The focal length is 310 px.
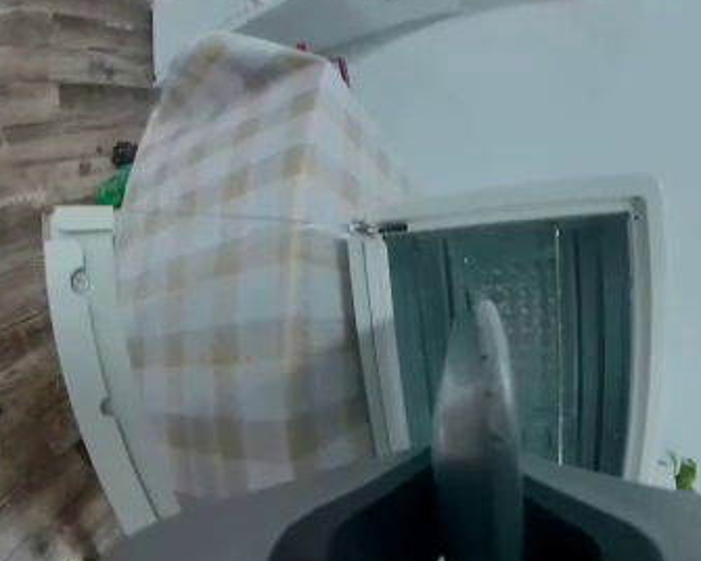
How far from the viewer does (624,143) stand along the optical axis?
1.738 ft

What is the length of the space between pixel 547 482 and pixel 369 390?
0.219 meters

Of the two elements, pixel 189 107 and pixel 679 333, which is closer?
pixel 189 107

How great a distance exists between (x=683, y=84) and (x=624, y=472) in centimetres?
87.7

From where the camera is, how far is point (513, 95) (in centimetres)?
62.7

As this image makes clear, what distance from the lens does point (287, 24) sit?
0.658 m

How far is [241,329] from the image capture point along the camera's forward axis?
9.63 inches

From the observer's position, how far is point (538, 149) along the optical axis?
0.635 meters

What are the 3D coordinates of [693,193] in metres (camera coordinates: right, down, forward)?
(0.814, -0.236, 0.465)

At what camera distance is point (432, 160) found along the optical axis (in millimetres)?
771

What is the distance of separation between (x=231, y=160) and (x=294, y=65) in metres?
0.110

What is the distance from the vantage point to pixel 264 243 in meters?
0.252

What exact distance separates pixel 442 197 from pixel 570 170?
24.03 inches

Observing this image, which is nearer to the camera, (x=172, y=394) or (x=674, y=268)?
(x=172, y=394)

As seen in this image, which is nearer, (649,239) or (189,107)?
(649,239)

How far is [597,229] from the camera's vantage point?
0.203 metres

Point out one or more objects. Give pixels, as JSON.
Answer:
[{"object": "wire rack", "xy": [515, 304]}]

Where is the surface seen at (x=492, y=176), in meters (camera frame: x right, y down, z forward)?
(0.340, -0.265, 0.708)
